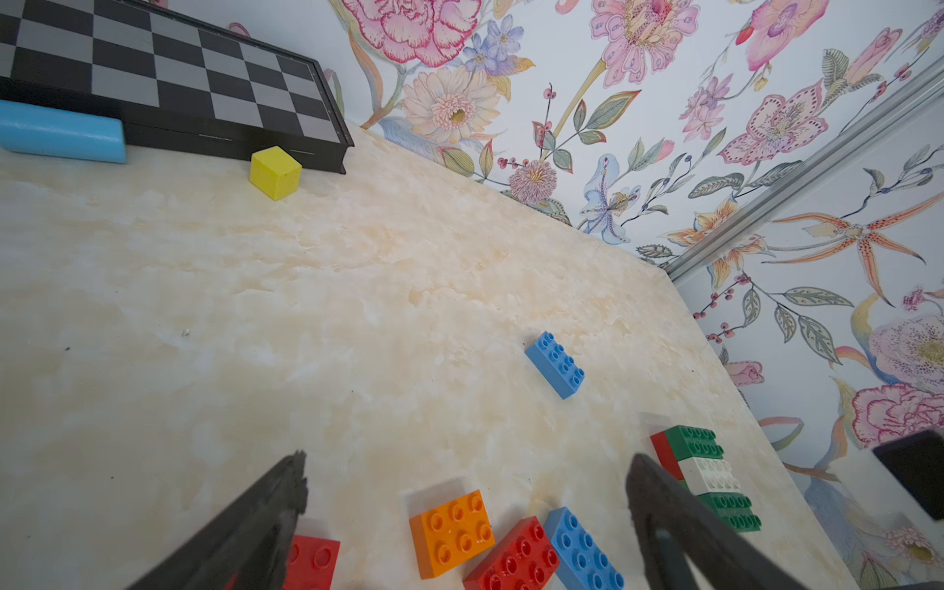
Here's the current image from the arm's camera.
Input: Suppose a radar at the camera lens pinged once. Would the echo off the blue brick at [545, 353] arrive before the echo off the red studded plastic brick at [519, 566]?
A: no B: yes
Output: A
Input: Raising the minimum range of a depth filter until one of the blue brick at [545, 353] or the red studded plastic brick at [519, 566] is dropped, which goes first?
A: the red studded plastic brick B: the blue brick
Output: A
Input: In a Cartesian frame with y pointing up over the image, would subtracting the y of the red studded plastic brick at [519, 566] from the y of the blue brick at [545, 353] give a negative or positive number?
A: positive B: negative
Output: A
